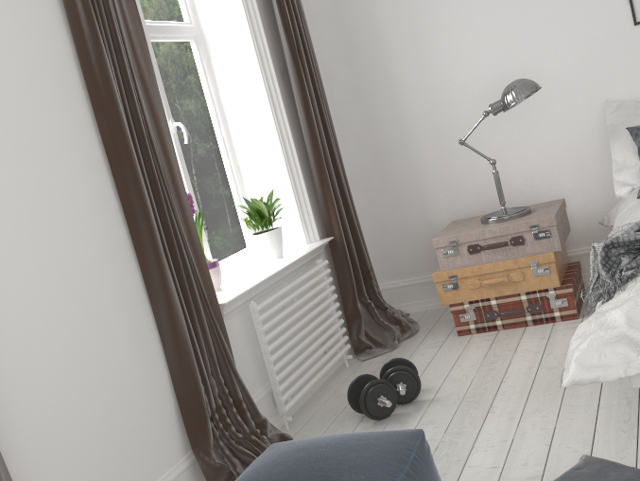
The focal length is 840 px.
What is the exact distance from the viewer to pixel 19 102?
8.91 feet

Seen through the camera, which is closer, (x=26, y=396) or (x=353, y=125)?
(x=26, y=396)

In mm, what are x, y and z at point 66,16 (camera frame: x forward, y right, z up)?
(3027, -920, 812)

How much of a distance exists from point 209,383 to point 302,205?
1.59 metres

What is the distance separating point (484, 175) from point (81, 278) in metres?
2.89

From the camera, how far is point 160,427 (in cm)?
307

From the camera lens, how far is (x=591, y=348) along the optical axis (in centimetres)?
265

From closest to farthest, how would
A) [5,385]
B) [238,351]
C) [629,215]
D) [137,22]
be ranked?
[5,385] < [137,22] < [238,351] < [629,215]

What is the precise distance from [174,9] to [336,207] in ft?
4.51

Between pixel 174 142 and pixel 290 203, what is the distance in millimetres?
788

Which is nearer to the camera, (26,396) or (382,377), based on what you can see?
(26,396)

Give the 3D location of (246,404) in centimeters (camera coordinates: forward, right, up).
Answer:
(343, -30, -67)

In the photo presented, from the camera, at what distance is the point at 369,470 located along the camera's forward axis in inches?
85.4

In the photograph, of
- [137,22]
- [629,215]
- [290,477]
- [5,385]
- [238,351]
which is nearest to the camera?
[290,477]

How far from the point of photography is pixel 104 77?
304 cm

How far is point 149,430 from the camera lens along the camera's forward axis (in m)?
3.01

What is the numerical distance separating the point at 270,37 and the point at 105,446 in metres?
2.63

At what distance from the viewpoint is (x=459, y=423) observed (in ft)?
11.0

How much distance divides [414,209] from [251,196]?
1113 millimetres

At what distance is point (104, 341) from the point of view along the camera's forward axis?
287 centimetres

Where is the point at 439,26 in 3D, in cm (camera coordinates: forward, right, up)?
(495, 70, 126)

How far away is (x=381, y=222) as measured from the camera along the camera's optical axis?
5.34 m

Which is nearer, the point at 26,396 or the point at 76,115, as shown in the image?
the point at 26,396
